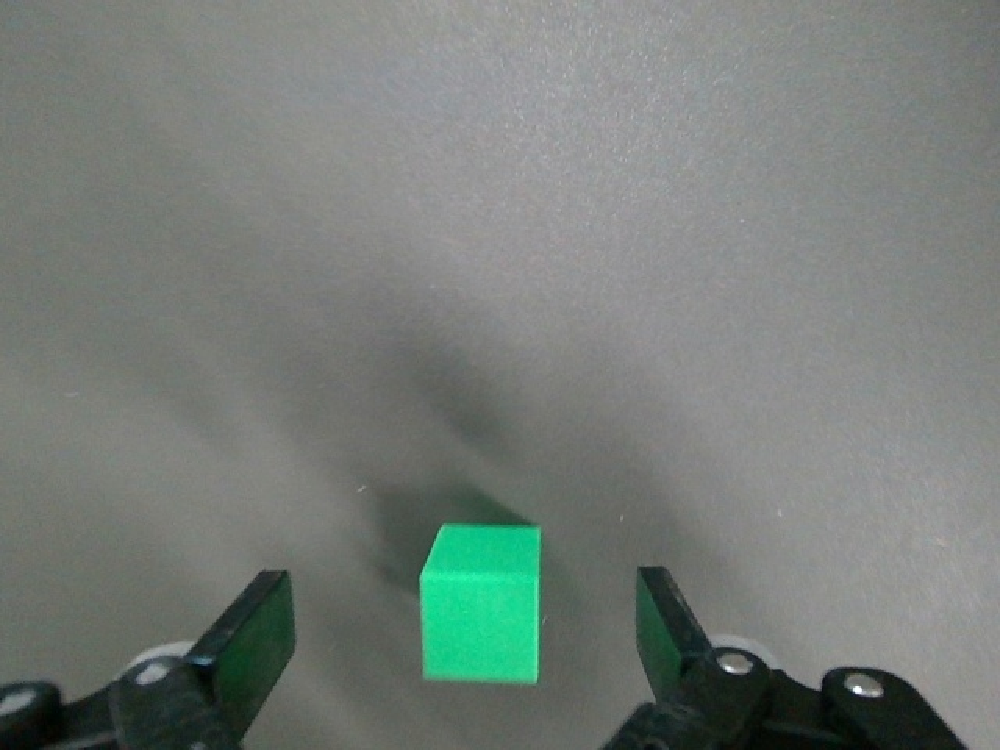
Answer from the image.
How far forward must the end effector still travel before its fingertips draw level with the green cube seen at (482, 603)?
1.1 centimetres

